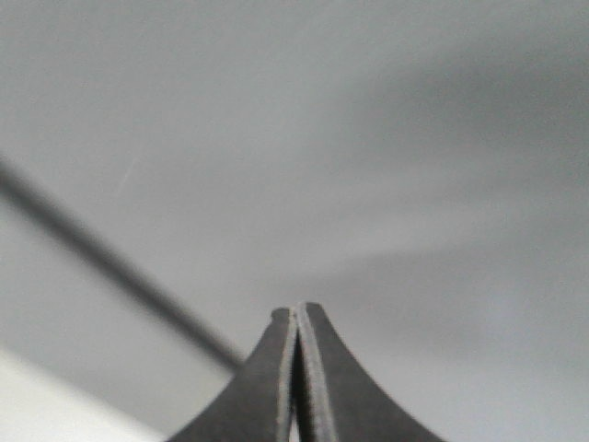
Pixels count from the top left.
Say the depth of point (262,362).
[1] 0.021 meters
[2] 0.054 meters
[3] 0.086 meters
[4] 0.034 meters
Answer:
3
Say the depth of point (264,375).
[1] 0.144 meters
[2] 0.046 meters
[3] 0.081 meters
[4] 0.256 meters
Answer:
3
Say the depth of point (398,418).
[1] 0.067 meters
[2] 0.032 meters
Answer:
1
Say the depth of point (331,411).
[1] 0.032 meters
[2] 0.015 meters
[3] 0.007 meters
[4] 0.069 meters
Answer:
4
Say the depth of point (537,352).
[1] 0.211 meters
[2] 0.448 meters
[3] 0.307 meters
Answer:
1
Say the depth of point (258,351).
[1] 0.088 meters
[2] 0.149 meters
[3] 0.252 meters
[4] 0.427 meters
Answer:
1
